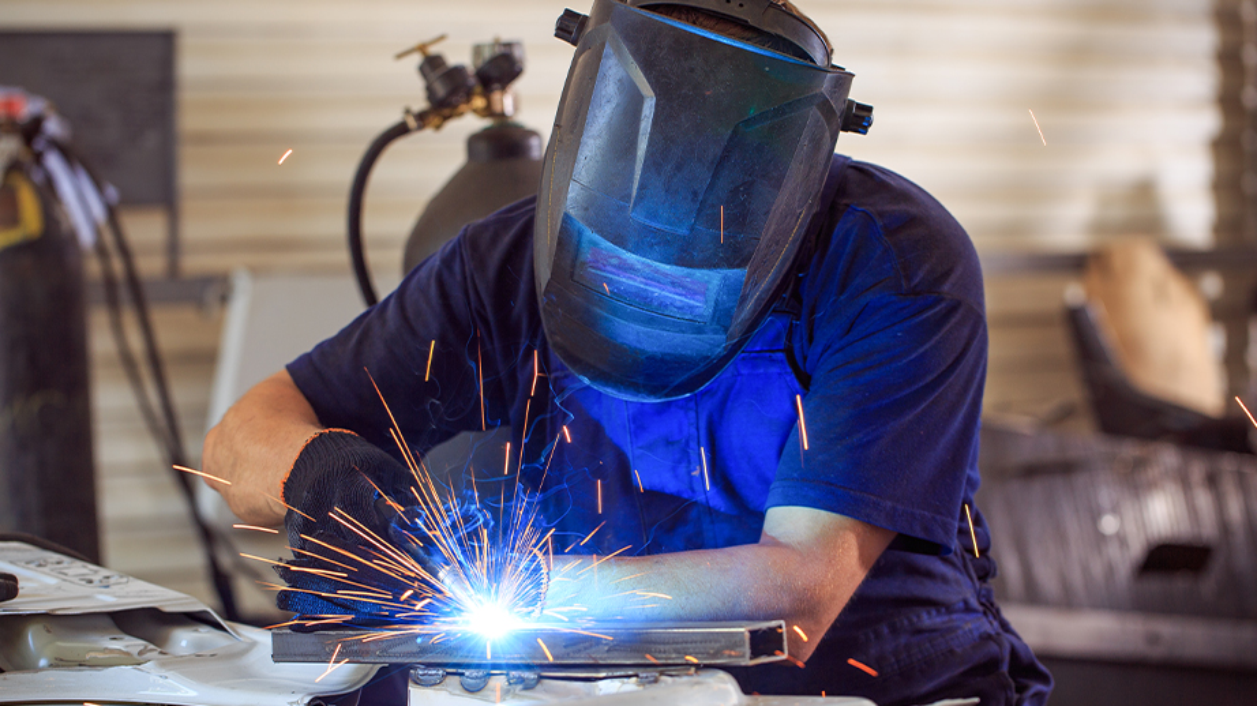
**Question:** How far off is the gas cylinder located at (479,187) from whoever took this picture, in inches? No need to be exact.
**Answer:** 61 inches, roughly.

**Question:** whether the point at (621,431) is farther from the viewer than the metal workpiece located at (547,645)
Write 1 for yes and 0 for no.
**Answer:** 1

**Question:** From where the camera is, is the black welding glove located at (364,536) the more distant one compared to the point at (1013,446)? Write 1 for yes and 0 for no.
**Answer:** 0

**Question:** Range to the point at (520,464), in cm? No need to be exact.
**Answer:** The depth is 139 centimeters.

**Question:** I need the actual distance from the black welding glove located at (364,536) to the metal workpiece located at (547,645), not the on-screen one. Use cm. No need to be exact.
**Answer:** My estimate is 21 centimeters.

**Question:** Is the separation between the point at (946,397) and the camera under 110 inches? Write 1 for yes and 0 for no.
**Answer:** 1

